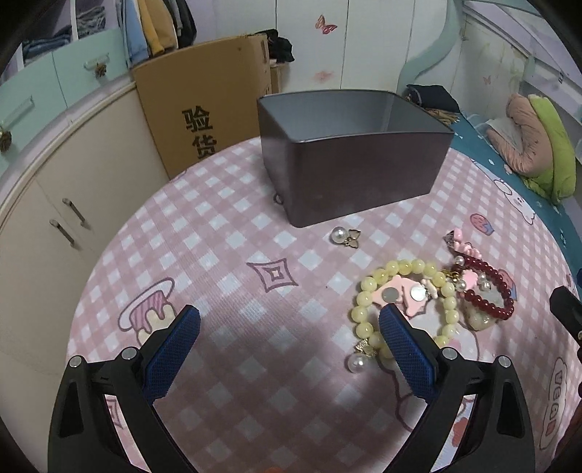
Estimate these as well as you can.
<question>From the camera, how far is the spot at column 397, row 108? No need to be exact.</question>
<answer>18 centimetres.</answer>
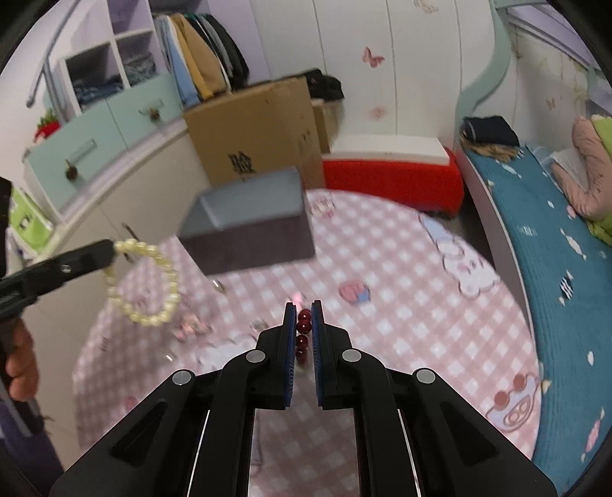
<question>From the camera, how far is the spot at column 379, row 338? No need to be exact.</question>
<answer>19 centimetres.</answer>
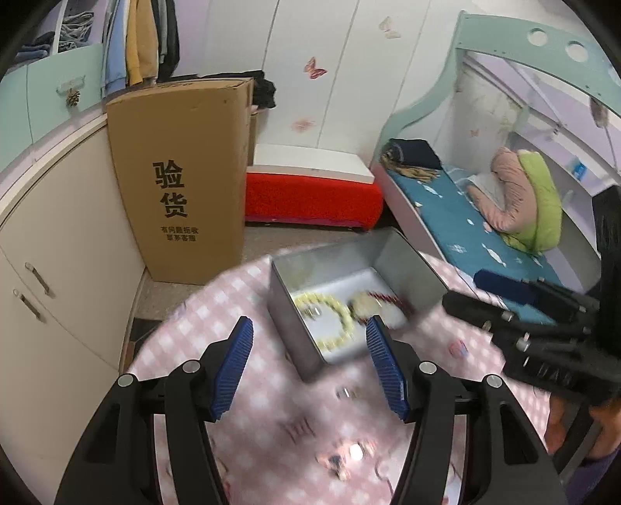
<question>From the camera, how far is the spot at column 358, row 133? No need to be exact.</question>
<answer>132 centimetres.</answer>
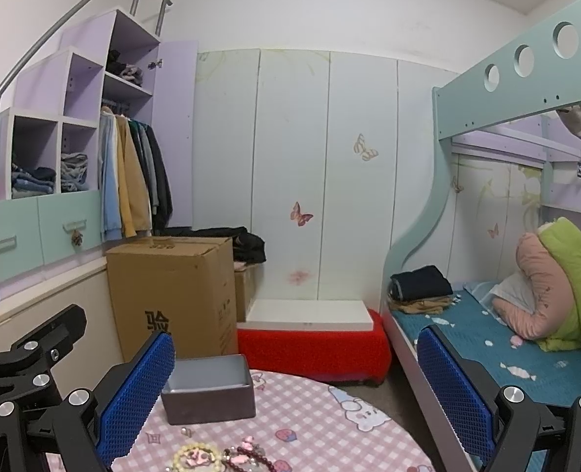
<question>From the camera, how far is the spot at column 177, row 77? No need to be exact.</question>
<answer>151 centimetres.</answer>
